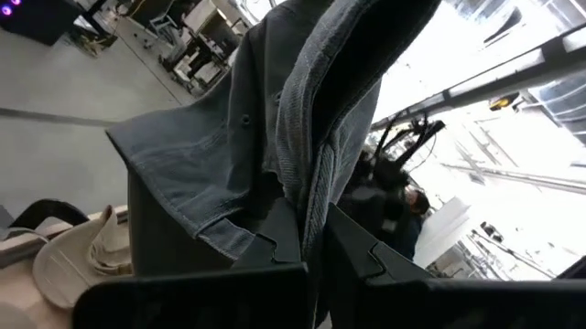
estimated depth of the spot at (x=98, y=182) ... 209.3cm
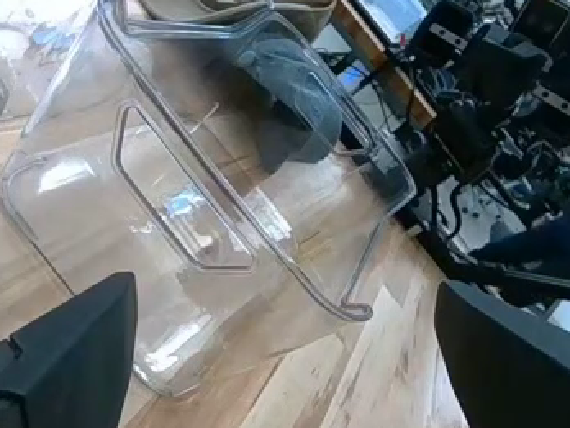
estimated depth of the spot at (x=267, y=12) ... 45.4cm
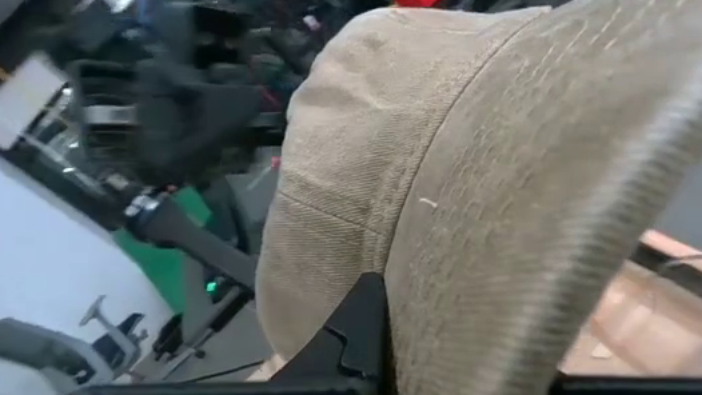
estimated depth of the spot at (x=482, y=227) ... 7.4cm
